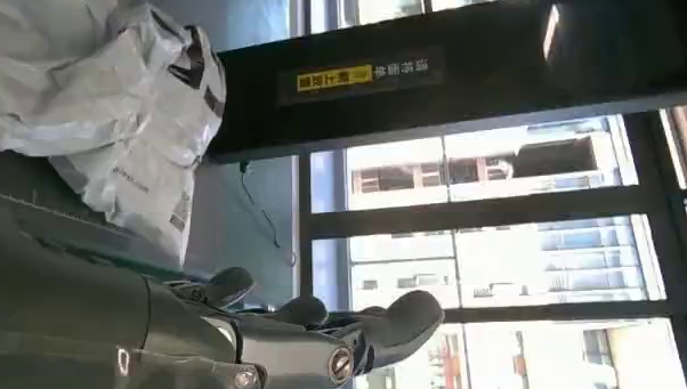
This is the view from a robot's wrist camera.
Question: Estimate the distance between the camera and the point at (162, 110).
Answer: Its depth is about 0.39 m.

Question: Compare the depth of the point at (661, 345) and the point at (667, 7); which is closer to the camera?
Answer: The point at (667, 7) is the nearer one.

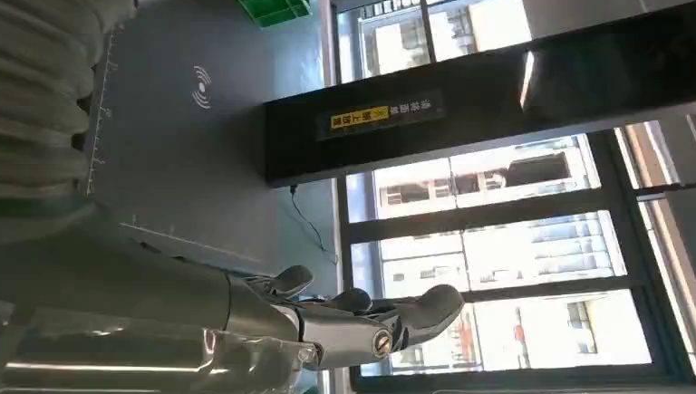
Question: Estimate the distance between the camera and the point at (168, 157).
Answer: Its depth is about 0.42 m.

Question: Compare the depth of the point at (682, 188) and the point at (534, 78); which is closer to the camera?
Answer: The point at (534, 78) is the nearer one.

